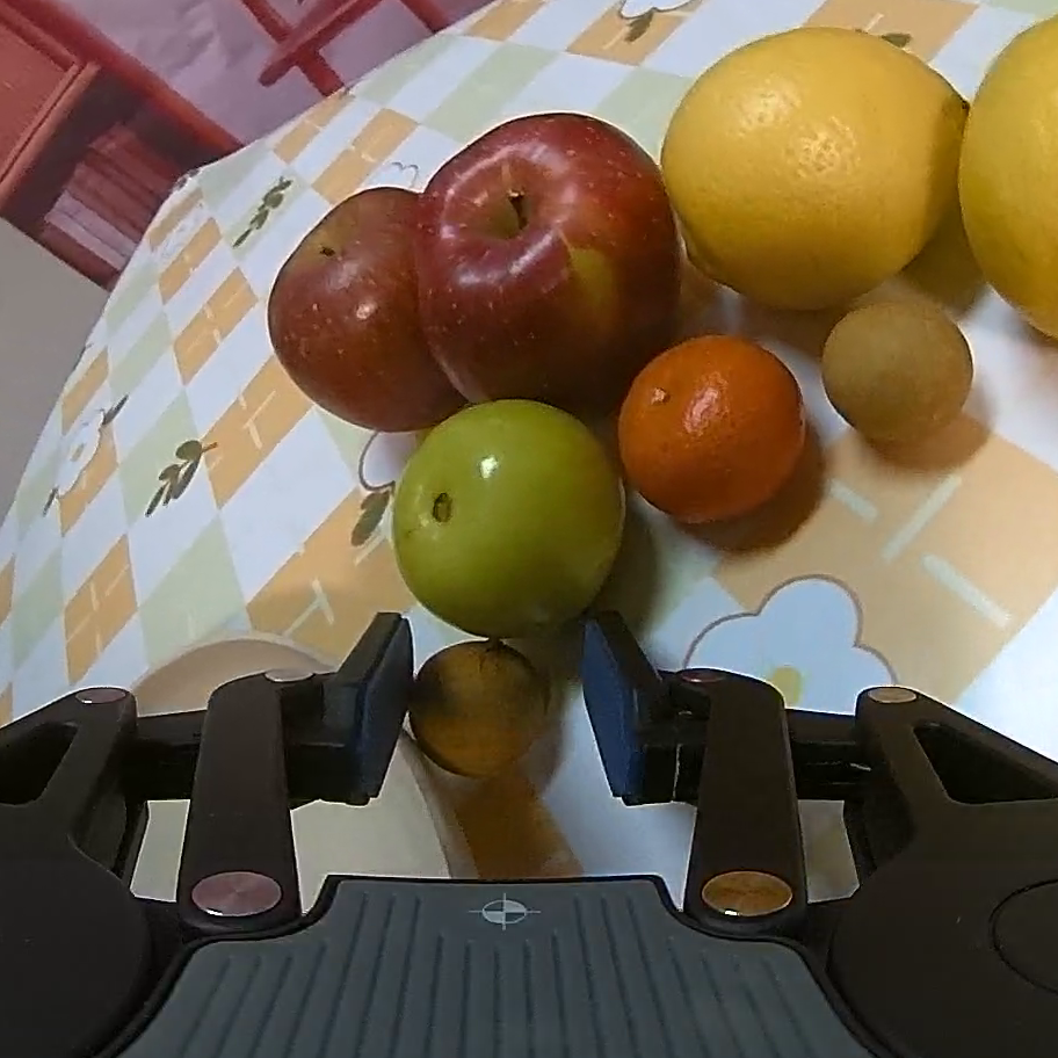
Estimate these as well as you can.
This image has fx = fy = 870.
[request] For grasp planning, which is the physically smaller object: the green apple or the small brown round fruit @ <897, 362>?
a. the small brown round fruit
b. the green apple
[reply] a. the small brown round fruit
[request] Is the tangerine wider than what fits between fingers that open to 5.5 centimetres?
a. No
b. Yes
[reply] a. No
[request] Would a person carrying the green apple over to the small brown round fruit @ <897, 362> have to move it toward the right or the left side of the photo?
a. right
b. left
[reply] a. right
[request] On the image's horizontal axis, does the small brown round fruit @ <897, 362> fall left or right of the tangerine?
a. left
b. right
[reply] b. right
